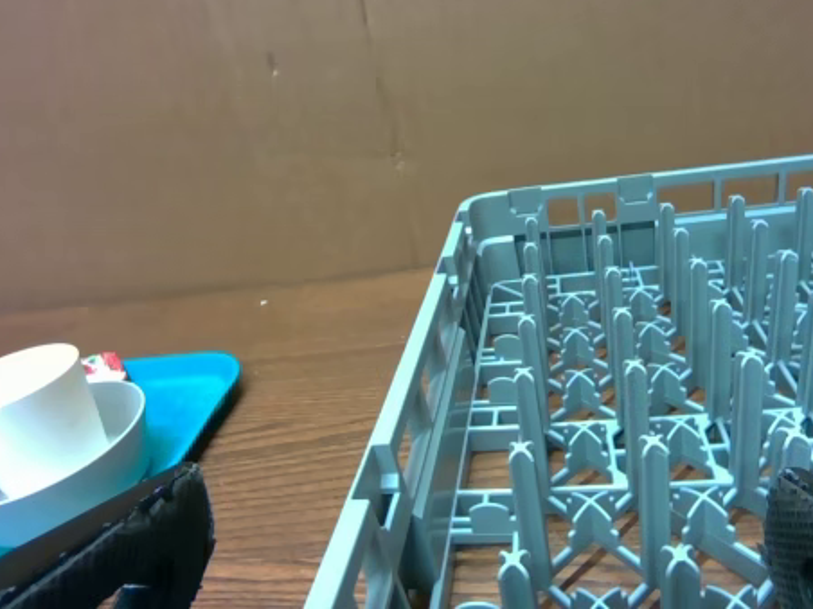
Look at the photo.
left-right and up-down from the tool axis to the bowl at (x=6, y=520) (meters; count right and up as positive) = (-0.27, -0.18)
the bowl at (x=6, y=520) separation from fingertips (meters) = 0.36
